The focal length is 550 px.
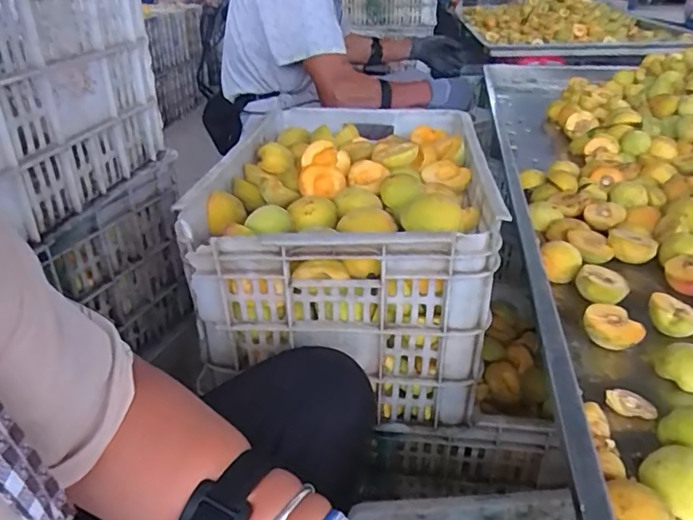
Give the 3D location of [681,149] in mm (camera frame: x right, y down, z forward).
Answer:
(709, -233, 1170)

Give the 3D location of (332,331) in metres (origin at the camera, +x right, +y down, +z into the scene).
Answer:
(-0.015, 0.081, 0.623)

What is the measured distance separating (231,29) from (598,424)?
102.7 centimetres

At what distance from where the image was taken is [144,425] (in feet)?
1.15

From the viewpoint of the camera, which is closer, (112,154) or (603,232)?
(112,154)

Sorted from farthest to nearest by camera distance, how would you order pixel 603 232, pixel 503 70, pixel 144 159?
pixel 503 70, pixel 603 232, pixel 144 159

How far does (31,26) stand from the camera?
1.598 feet

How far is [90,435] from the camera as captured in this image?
31.4cm

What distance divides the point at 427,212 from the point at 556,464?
1.256 feet

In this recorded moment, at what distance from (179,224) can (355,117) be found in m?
0.51

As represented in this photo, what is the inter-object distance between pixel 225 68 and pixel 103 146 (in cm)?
66.8

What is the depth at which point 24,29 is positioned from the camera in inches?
18.84

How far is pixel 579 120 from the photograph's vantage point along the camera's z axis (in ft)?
4.26

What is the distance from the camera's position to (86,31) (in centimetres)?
56.3

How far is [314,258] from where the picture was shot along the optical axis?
0.56 metres

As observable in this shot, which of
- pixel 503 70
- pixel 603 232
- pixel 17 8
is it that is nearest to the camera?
pixel 17 8

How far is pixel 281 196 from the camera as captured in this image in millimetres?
686

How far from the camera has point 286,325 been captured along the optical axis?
0.61m

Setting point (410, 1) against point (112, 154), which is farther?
point (410, 1)

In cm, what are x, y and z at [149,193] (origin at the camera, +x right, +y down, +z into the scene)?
(-27.0, -9.2, 75.8)

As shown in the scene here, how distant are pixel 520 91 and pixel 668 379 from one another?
4.903 feet

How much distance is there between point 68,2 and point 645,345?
717mm

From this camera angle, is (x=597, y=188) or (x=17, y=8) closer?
(x=17, y=8)
